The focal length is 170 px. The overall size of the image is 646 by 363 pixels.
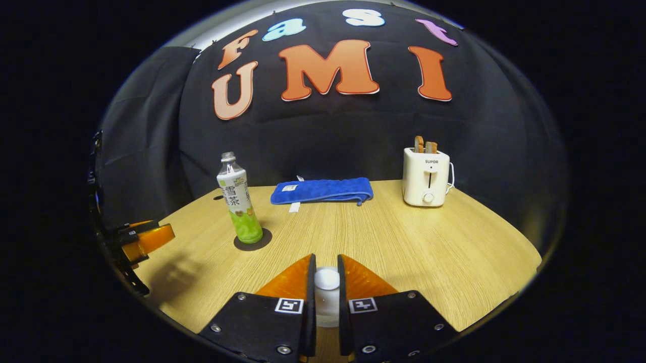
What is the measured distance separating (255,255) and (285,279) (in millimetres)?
233

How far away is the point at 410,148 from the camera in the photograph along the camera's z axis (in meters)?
0.567

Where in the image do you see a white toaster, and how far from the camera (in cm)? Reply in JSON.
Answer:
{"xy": [425, 170], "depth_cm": 38.2}

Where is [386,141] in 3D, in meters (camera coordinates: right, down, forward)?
(0.261, -0.208, 0.602)

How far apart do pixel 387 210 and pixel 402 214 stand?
1.97 inches

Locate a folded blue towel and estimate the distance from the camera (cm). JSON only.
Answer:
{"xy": [323, 190], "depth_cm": 56.5}

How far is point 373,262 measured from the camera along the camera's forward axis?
24.8cm

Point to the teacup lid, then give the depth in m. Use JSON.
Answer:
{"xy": [326, 280], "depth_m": 0.109}

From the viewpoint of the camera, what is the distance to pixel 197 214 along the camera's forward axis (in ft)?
1.611

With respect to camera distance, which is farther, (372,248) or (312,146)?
(312,146)

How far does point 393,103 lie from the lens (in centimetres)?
52.4

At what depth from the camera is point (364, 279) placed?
99 millimetres

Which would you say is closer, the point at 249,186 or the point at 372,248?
the point at 372,248

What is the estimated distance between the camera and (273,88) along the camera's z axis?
1.821 feet

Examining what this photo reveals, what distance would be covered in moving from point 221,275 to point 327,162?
0.586m

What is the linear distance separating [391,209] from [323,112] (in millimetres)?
479

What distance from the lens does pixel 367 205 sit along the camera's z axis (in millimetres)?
492

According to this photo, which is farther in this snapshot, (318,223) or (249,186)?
(249,186)

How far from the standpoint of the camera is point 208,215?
482 mm

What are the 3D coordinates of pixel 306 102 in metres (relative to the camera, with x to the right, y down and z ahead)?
(-0.066, -0.390, 0.571)
